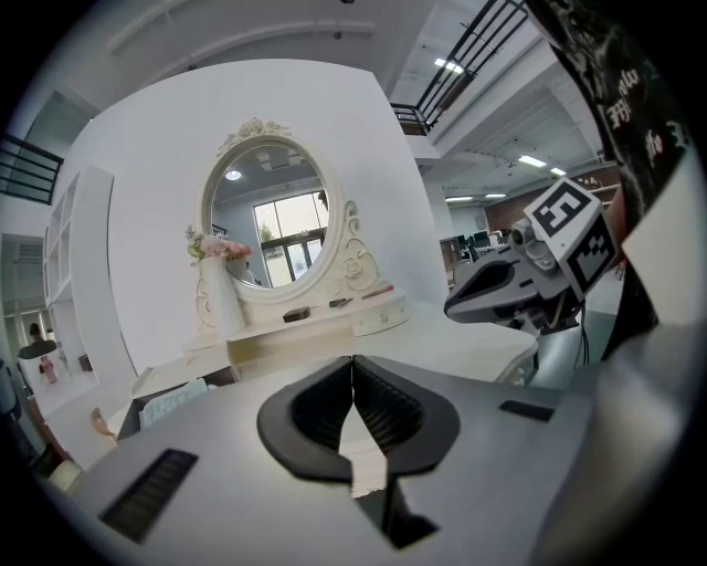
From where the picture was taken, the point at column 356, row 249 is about 0.551 m away.
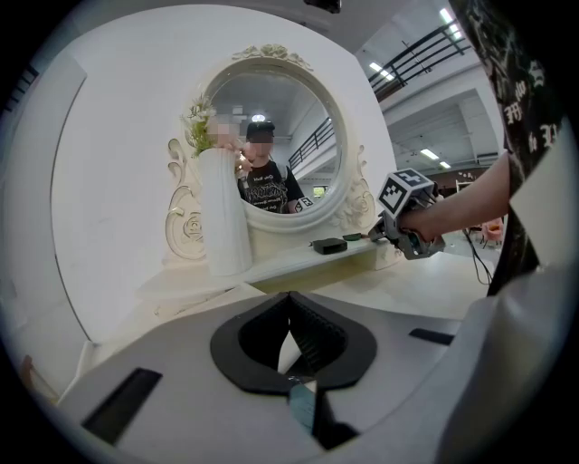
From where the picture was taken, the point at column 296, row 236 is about 0.376 m away.
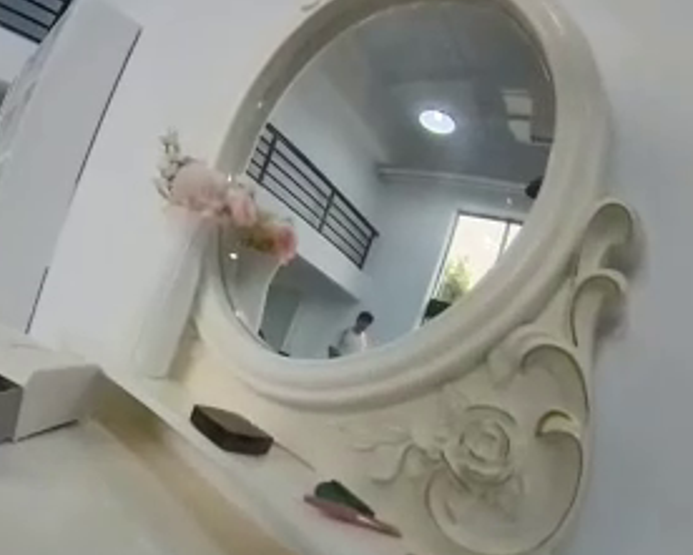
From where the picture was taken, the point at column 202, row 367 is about 0.489 m away.
